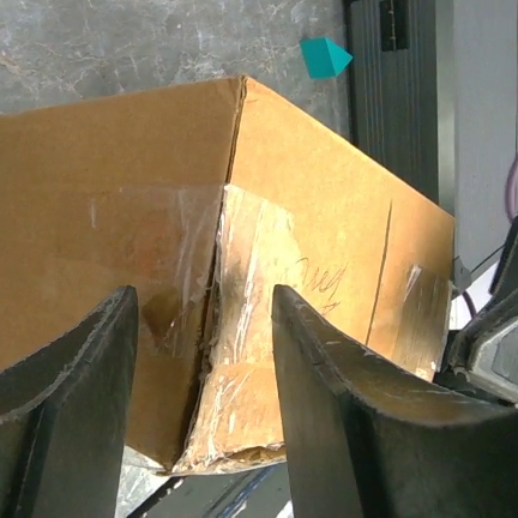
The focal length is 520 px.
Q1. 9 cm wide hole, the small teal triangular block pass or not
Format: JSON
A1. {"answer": true}

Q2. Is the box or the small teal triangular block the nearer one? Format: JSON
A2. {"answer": "box"}

